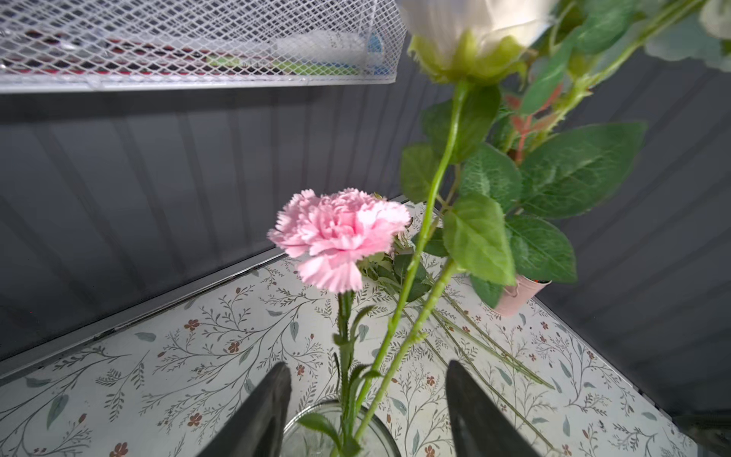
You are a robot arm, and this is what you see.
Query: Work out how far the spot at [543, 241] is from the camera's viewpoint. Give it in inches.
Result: 5.3 inches
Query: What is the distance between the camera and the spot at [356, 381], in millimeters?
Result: 161 millimeters
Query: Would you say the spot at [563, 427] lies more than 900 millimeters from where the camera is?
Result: No
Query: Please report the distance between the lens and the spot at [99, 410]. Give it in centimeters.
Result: 31.3 centimeters
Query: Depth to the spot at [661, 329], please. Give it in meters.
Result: 0.501 meters
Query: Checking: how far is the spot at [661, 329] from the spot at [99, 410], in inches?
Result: 36.6 inches
